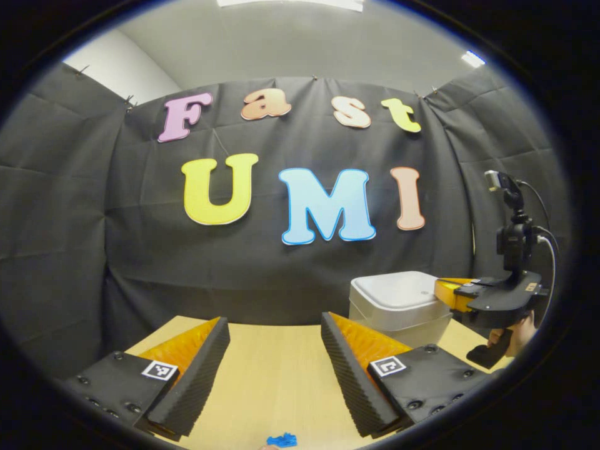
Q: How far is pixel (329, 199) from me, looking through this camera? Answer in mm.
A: about 827 millimetres
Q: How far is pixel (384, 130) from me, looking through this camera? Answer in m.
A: about 0.913 metres
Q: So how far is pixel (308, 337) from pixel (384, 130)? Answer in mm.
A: about 1176 millimetres
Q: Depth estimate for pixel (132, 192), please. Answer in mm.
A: about 728 millimetres
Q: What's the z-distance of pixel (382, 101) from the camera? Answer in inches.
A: about 37.0 inches
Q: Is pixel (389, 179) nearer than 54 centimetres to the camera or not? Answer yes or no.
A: no
